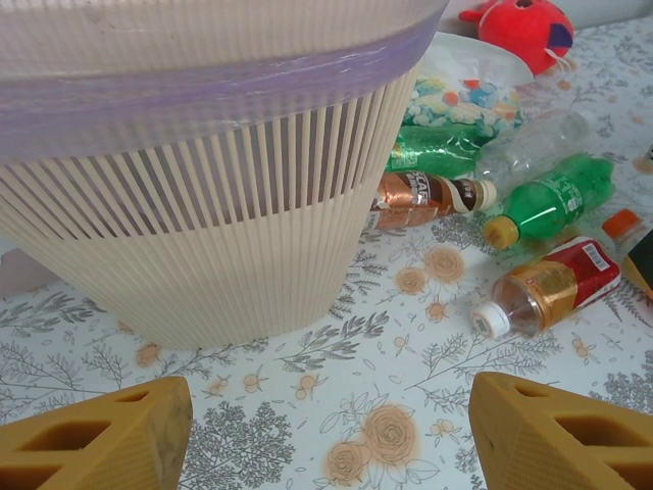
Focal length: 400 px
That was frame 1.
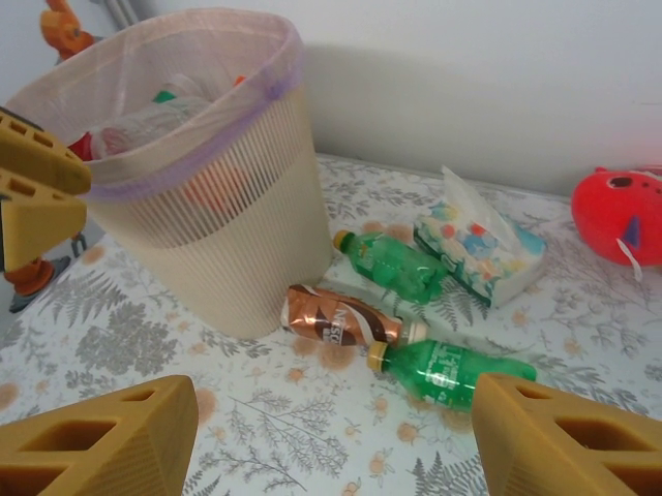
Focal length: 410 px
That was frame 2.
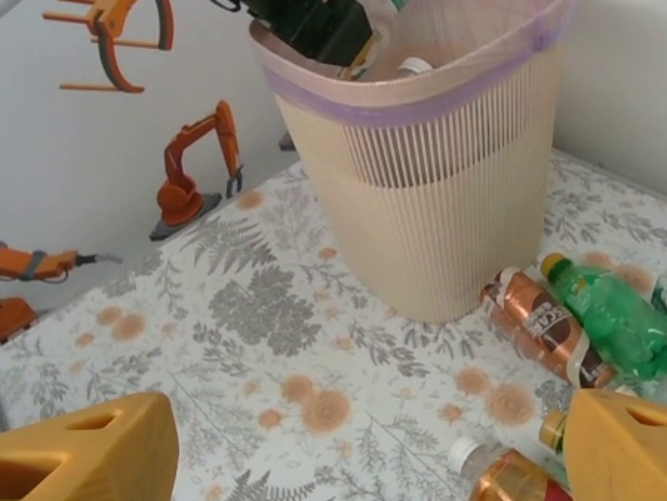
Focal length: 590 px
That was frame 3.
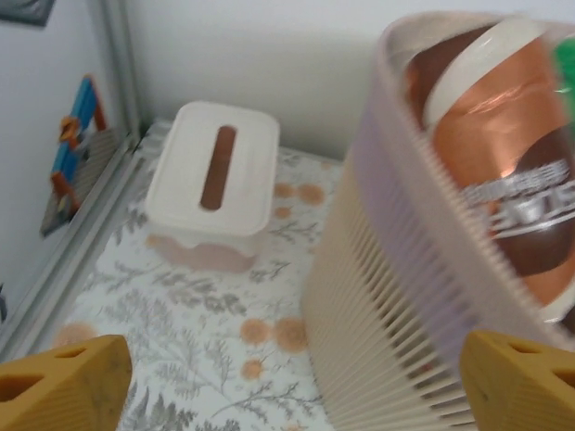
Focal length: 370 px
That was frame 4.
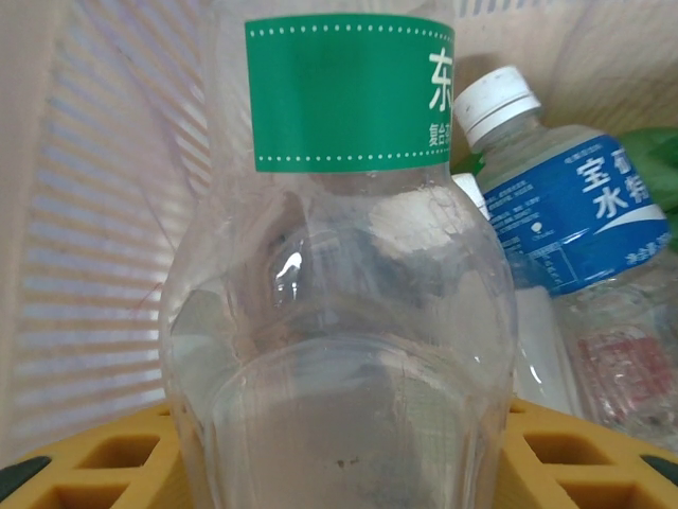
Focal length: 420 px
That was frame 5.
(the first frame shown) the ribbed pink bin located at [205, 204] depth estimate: 16.9 cm
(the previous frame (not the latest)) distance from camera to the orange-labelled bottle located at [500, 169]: 12.8 cm
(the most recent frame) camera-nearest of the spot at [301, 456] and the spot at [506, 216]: The spot at [301, 456]
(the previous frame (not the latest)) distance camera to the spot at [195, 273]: 41.6 cm
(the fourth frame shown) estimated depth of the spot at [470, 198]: 13.4 cm
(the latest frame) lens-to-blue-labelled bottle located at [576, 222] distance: 14.5 cm
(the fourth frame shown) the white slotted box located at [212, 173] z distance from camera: 40.1 cm
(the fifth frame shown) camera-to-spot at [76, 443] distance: 6.7 cm
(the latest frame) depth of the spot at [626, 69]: 18.4 cm
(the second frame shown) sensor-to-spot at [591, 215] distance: 44.6 cm
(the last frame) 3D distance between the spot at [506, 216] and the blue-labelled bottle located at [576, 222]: 2.4 cm
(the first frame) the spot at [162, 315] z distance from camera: 26.4 cm
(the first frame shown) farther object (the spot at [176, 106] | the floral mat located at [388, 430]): The floral mat located at [388, 430]
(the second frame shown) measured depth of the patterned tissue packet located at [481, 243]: 46.4 cm
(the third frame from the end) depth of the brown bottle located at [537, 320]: 52.1 cm
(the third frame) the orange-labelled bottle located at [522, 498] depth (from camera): 42.0 cm
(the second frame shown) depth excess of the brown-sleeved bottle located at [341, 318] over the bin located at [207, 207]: 10.6 cm
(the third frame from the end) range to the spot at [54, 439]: 7.8 cm
